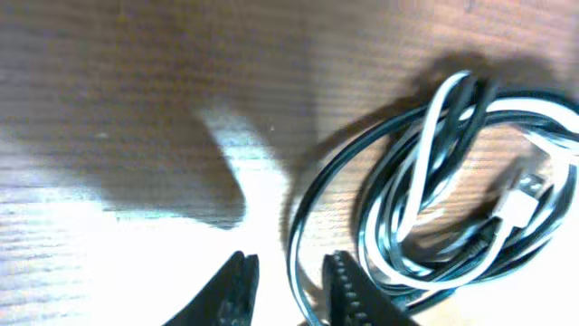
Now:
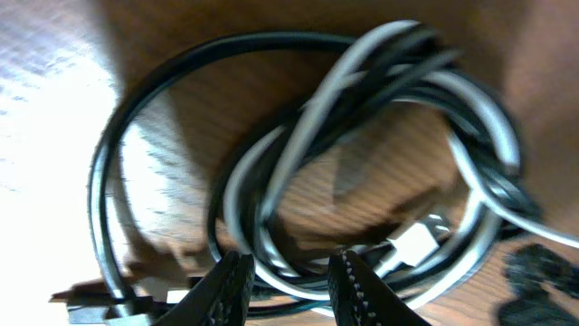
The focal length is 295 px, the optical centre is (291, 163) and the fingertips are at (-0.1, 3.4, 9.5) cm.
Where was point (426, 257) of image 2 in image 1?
[532, 215]
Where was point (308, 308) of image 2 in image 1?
[445, 296]
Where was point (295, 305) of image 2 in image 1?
[434, 296]
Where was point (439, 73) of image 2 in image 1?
[495, 101]
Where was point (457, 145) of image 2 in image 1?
[530, 134]
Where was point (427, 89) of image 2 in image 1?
[493, 115]
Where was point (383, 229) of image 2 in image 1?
[486, 206]
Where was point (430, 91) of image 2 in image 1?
[496, 115]
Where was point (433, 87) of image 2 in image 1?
[497, 112]
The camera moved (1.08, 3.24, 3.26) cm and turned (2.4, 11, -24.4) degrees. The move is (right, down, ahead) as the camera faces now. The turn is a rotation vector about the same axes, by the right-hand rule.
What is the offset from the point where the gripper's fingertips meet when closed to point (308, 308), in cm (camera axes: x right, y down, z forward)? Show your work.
Match in image 1: (445, 296)
Lens distortion: small, but there's too little parallax to triangulate reliably
Estimated depth ≈ 12.3 cm
Right of the camera = (x - centre x) * depth / focal length = (308 - 291) * 12.3 / 295 = 0.7 cm
Down from the camera = (y - centre y) * depth / focal length = (308 - 163) * 12.3 / 295 = 6.0 cm
Offset = (right, down, depth) - fingertips = (0.7, 6.0, 12.3) - (-0.1, 3.4, 9.5) = (0.8, 2.6, 2.8) cm
Between the fingers? no
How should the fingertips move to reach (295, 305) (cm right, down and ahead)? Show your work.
Match in image 1: (434, 296)
Lens distortion: small
With the camera's turn undone = (434, 296) rotated by (-2.4, -11, 24.4) degrees = (307, 338)
Shift in y = 338 - 305 = 33 px
Pixels from centre = 338 - 163 = 175 px
Depth = (focal length * move down - pixels from centre * move ahead) / shift = (295 * 3.24 - 175 * 3.26) / 33 = (955.8 - 570.5) / 33 = 385.3 / 33 = 11.7 cm
Right of the camera = (x - centre x) * depth / focal length = (295 - 291) * 11.7 / 295 = 0.2 cm
Down from the camera = (y - centre y) * depth / focal length = (305 - 163) * 11.7 / 295 = 5.6 cm
Offset = (right, down, depth) - fingertips = (0.2, 5.6, 11.7) - (-0.1, 3.4, 9.5) = (0.3, 2.2, 2.2) cm
Between the fingers? no
